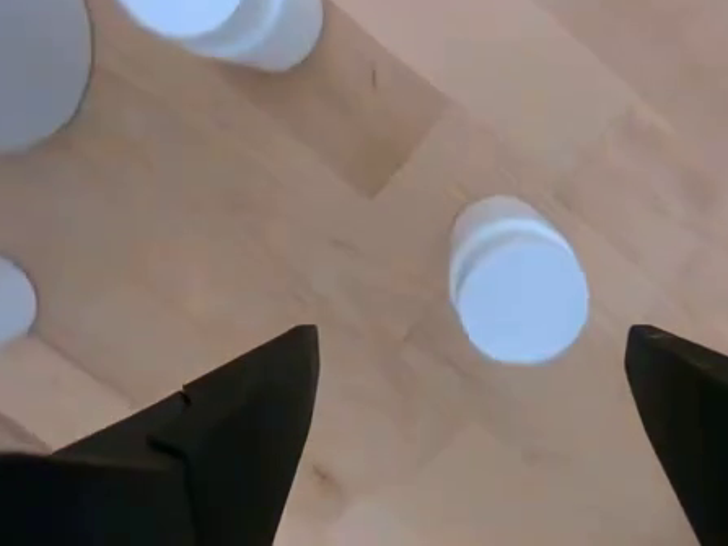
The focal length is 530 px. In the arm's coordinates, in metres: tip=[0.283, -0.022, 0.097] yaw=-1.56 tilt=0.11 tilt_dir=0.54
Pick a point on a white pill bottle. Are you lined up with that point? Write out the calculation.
White pill bottle: at (515, 294)
Spot straight below the gripper: (465, 291)
Offset right in the image ≈ 0.014 m
Offset up in the image ≈ 0.000 m
Image right, in the arm's axes = (cos(yaw), sin(yaw)) = (cos(-1.56), sin(-1.56)) = (0.011, -1.000)
Image up, in the arm's axes = (-sin(yaw), cos(yaw)) = (1.000, 0.011)
Move = offset right · image right + offset up · image up = 0.014 · (0.011, -1.000) + 0.000 · (1.000, 0.011) = (0.000, -0.014) m
Goal = tip + move = (0.283, -0.022) + (0.000, -0.014) = (0.283, -0.036) m
Distance to move = √(0.000² + (-0.014)²) = 0.014 m
Lined up (within 0.02 m)? 0.014 < 0.02, so yes
